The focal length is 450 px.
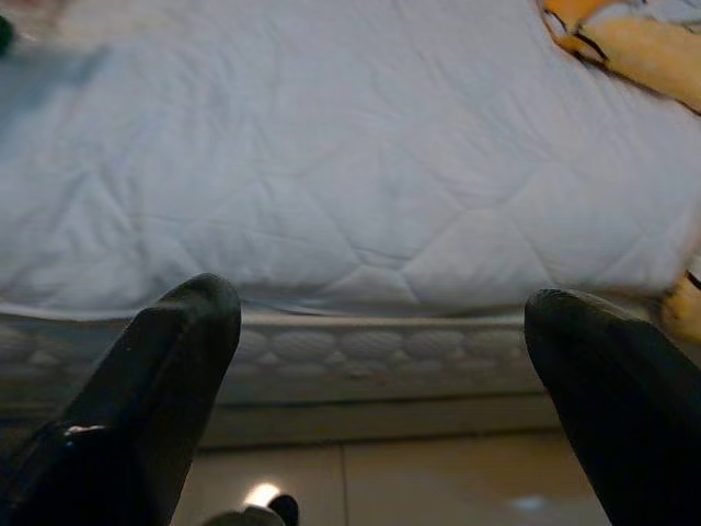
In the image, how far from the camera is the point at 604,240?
433 mm

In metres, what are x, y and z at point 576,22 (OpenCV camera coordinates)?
(0.286, -0.299, 0.560)

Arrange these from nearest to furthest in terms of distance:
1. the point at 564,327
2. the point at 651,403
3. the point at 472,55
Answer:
the point at 651,403, the point at 564,327, the point at 472,55

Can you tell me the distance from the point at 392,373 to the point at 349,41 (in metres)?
0.38

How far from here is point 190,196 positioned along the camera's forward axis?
371 mm

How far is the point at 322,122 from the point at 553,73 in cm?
29.9

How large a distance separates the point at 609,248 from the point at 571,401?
16.15 inches

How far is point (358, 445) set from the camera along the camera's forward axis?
84.5cm

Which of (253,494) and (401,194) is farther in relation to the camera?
(253,494)

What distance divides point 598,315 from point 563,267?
385mm

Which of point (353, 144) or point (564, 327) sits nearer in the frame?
point (564, 327)

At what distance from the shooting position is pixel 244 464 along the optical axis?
80.4cm

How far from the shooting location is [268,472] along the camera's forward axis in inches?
31.61

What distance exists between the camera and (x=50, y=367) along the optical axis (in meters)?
0.42

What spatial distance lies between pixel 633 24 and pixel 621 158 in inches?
8.03

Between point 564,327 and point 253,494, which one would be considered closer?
point 564,327

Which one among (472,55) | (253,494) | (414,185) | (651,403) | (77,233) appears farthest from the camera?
(253,494)

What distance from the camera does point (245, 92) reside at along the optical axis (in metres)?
0.43

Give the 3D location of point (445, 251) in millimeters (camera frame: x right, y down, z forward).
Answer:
(85, -7, 400)

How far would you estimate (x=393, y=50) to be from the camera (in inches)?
19.99

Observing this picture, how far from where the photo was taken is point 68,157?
36.9cm

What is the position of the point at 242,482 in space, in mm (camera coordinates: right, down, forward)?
(-191, 397, 789)

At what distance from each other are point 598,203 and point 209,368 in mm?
454
